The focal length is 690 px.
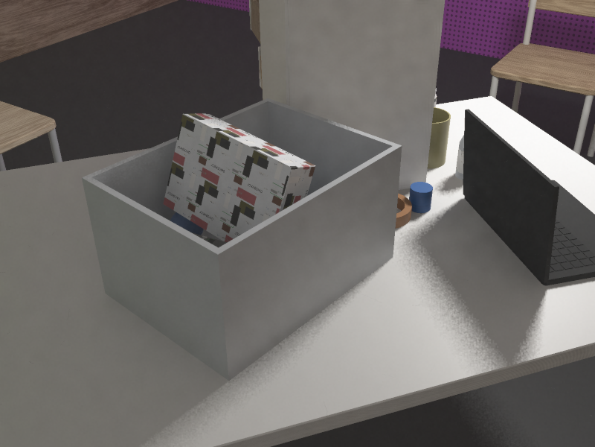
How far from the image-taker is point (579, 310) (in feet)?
3.624

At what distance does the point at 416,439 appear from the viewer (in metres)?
1.843

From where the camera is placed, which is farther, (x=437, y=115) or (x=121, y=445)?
(x=437, y=115)

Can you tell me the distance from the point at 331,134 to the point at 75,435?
24.61 inches

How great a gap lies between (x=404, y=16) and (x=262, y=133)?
33.1 cm

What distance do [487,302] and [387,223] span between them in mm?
208

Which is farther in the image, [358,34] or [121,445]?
[358,34]

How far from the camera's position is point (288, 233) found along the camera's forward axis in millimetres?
962

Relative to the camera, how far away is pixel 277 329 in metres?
1.030

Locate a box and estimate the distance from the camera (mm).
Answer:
[231, 177], 1034 mm

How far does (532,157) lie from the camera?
1.545 meters

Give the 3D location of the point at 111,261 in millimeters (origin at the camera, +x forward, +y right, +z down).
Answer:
(1085, -292, 60)

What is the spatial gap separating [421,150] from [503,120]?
16.84 inches

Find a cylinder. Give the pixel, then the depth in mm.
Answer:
(420,197), 1333 mm

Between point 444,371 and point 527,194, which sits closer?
point 444,371

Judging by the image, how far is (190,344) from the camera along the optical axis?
3.335ft

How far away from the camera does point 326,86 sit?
1.267 metres

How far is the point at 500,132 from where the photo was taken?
5.420ft

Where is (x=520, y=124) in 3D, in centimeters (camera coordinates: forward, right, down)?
(168.9, 54.6, -24.1)

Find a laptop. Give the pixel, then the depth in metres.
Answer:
(526, 208), 1.146 metres
